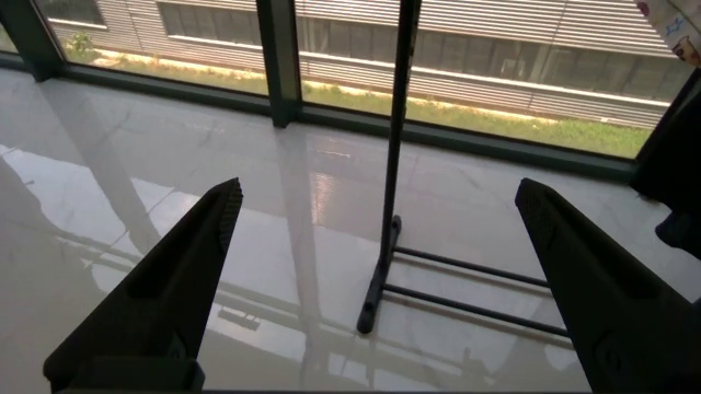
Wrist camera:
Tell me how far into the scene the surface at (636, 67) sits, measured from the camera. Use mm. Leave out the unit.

1075

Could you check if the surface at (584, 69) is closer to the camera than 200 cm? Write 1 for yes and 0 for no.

1

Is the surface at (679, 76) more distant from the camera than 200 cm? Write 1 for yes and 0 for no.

0

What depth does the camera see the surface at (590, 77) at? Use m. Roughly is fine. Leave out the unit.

1.12

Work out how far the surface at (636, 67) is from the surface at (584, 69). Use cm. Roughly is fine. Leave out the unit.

14

